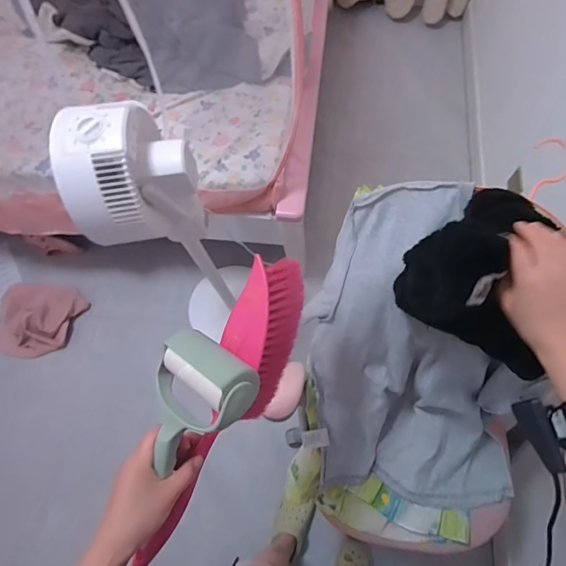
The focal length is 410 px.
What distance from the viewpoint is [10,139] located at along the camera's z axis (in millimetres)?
1150

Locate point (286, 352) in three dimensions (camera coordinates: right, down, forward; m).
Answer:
(0.006, 0.084, 0.499)

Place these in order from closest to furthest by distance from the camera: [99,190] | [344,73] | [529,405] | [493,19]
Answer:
1. [529,405]
2. [99,190]
3. [493,19]
4. [344,73]

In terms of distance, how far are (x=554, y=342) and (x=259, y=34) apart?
1195 mm

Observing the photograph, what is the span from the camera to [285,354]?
499mm

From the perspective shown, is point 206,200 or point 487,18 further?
point 487,18

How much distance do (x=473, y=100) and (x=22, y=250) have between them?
190.2 centimetres

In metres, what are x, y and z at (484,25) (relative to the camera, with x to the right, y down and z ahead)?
(0.815, -1.038, 1.590)

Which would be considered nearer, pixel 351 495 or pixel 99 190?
pixel 99 190

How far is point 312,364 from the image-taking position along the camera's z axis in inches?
27.76

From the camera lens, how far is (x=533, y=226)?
1.460 feet

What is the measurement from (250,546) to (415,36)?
2.155 metres

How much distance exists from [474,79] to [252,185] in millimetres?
1224

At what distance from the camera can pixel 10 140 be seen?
1.149 meters

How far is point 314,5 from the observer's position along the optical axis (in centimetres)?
127.3

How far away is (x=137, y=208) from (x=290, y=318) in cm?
36.4

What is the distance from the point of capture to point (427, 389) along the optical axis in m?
0.666

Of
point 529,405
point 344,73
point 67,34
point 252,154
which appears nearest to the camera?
point 529,405

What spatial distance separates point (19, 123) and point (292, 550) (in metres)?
1.398

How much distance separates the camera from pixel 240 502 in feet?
4.105

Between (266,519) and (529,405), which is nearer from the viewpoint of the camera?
(529,405)

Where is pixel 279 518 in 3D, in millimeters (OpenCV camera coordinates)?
(-4, 693, 1214)

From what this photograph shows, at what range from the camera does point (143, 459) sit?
43.9 cm
